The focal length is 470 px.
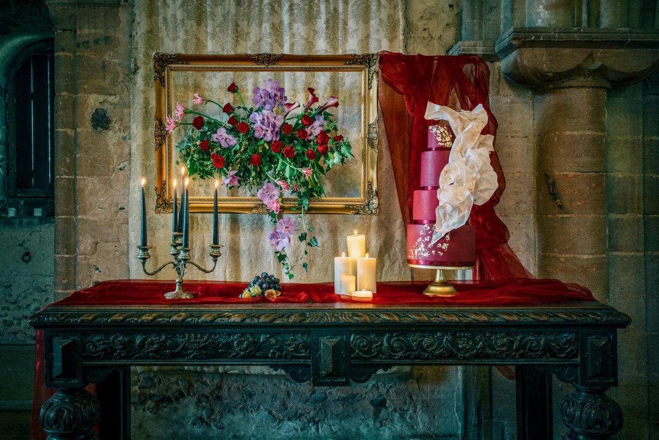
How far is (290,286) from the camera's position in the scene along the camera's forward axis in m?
2.50

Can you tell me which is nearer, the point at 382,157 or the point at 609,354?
the point at 609,354

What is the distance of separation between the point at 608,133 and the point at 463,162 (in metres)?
1.39

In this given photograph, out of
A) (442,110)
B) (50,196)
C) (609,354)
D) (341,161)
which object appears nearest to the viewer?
(609,354)

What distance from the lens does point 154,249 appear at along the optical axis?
2.97 meters

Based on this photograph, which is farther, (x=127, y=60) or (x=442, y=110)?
(x=127, y=60)

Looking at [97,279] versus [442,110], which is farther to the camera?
[97,279]

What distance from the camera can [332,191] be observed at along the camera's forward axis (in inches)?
117

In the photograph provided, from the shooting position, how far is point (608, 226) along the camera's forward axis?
2.95 metres

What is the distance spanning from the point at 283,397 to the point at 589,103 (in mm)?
2602

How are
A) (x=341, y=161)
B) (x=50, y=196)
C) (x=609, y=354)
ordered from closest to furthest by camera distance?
1. (x=609, y=354)
2. (x=341, y=161)
3. (x=50, y=196)

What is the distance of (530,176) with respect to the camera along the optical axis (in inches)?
117

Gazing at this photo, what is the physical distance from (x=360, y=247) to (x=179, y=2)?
6.51ft

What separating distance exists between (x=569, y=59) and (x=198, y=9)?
2.25m

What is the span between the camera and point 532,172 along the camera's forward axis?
2.98 meters

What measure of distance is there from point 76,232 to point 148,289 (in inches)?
41.2

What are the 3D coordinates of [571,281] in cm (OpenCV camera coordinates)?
(142, 36, 275)

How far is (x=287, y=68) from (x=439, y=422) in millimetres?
2485

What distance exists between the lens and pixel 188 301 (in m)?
2.04

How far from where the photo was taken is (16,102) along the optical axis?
5.89 metres

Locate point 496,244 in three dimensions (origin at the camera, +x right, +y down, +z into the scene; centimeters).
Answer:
(92, 13, 260)

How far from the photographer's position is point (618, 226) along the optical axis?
9.66 ft

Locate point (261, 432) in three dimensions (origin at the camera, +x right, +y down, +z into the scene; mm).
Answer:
(-444, 1380, 3041)
